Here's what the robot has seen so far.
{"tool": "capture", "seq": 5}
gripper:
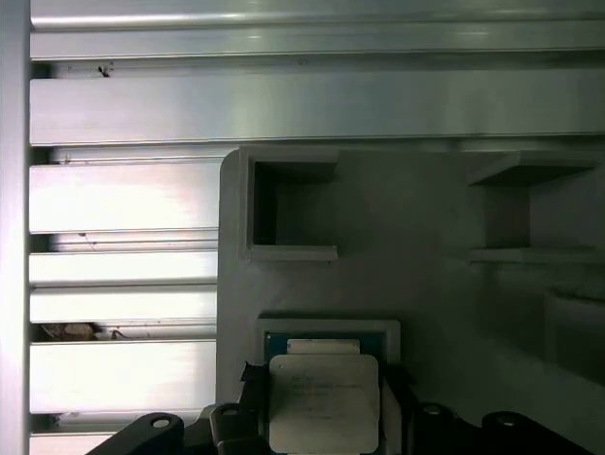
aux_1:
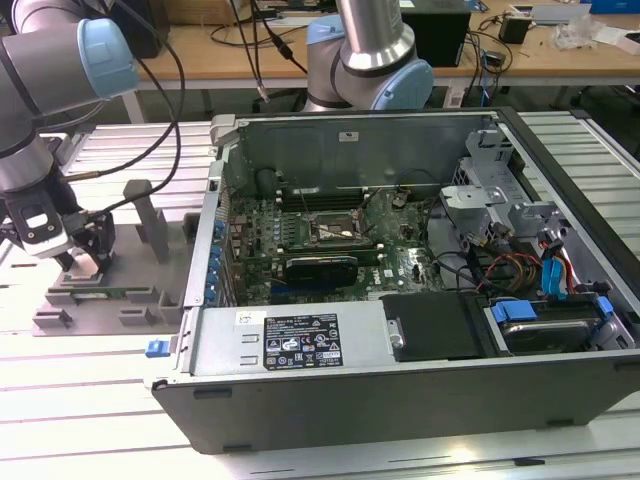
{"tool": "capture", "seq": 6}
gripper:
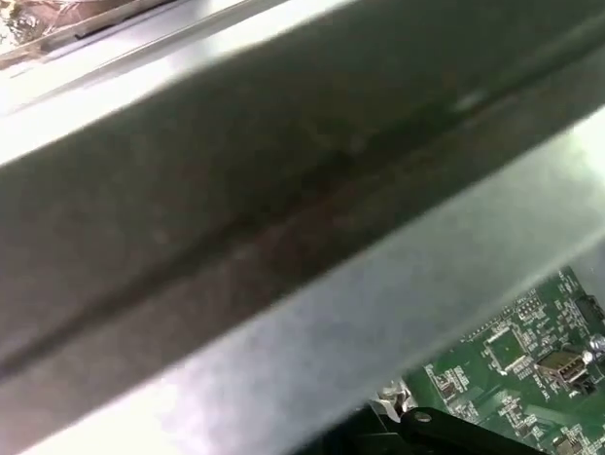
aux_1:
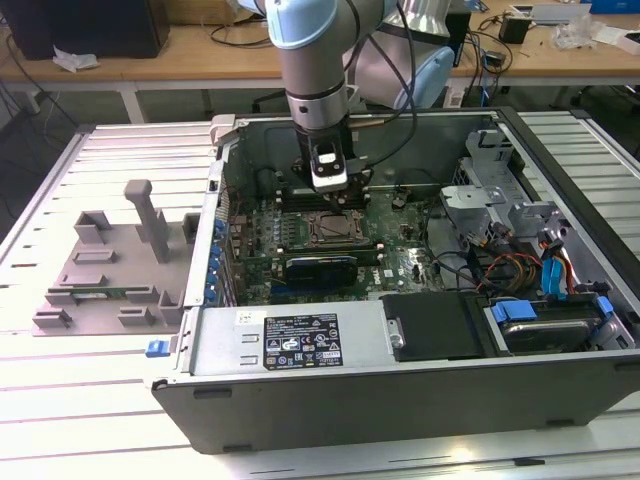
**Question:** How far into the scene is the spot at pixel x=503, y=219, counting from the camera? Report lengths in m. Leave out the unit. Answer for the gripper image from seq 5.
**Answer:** 0.165

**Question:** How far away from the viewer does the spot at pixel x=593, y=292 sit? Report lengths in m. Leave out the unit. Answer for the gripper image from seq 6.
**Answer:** 0.202

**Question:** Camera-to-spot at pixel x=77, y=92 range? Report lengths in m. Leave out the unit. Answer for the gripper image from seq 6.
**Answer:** 0.190

